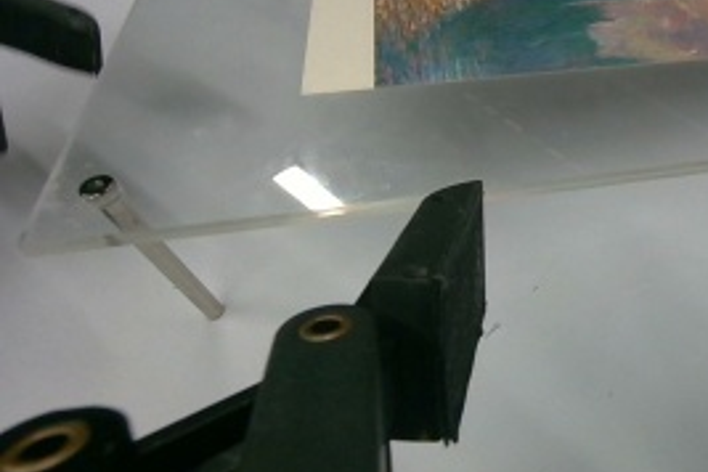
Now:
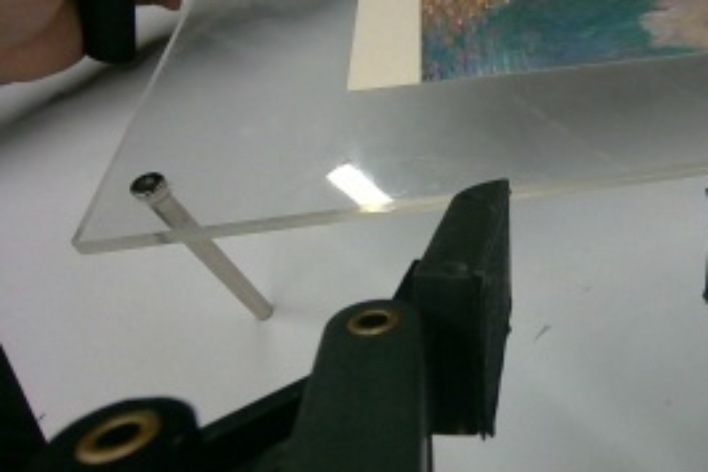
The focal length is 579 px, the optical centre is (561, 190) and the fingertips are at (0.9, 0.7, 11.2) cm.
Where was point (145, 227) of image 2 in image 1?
[94, 229]
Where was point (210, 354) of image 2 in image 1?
[159, 355]
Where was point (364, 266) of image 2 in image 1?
[319, 267]
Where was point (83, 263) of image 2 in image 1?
[27, 266]
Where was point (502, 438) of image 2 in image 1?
[464, 442]
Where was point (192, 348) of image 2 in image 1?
[139, 350]
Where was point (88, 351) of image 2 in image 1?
[25, 356]
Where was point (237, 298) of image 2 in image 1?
[187, 298]
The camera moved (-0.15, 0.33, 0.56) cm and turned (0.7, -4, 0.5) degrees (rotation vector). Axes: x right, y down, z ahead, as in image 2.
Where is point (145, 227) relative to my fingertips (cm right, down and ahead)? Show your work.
Same point in image 1: (94, 229)
Lens distortion: small, but the point shifts too little to triangulate reliably
Depth ≈ 15.2 cm
Right of the camera = (x − centre x) × depth ÷ focal length = (145 − 561) × 15.2 ÷ 579 = -10.9 cm
Down from the camera = (y − centre y) × depth ÷ focal length = (227 − 190) × 15.2 ÷ 579 = 1.0 cm
Offset = (right, down, depth) − fingertips = (-10.9, 1.0, 15.2) − (0.9, 0.7, 11.2) = (-11.8, 0.3, 4.0) cm
Between the fingers? no
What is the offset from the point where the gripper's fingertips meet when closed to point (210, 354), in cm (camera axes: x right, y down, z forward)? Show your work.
Same point in image 1: (159, 355)
Lens distortion: small
Corrected for the turn = (159, 355) rotated by (-0.7, 4, -0.5) degrees = (216, 358)
Disparity in x = 216 − 210 = 6 px, too small to triangulate
Depth ≈ 19.1 cm
Right of the camera ≈ -11.7 cm
Down from the camera ≈ 5.5 cm
Offset = (right, down, depth) − fingertips = (-11.7, 5.5, 19.1) − (0.9, 0.7, 11.2) = (-12.6, 4.8, 7.9) cm
Between the fingers? no
